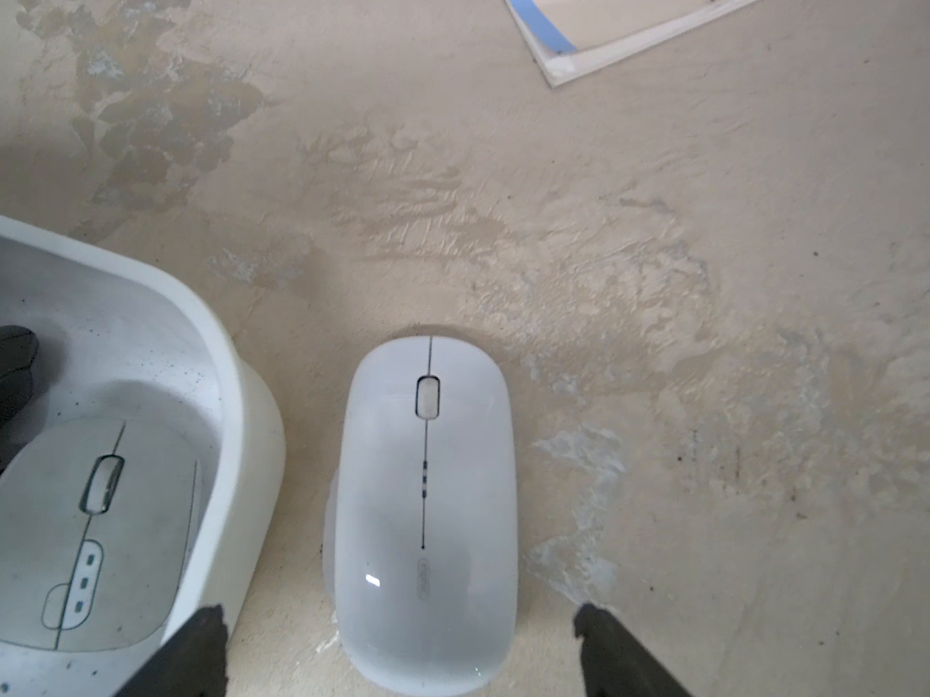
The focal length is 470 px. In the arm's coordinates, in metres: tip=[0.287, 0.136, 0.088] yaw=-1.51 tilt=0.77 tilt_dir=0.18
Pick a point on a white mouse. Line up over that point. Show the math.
White mouse: pixel (429, 509)
Where the gripper would land: (421, 605)
Gap right in the image ≈ 0.003 m
Gap up in the image ≈ 0.026 m
Image right, in the arm's axes = (cos(yaw), sin(yaw)) = (cos(-1.51), sin(-1.51)) = (0.061, -0.998)
Image up, in the arm's axes = (-sin(yaw), cos(yaw)) = (0.998, 0.061)
Move = gap right × image right + gap up × image up = 0.003 × (0.061, -0.998) + 0.026 × (0.998, 0.061) = (0.026, -0.001) m
New position = tip + move = (0.287, 0.136) + (0.026, -0.001) = (0.313, 0.135) m
Length of the move = √(0.026² + (-0.001)²) = 0.026 m
Lined up before moving (within 0.02 m)? 0.026 ≥ 0.02, so no
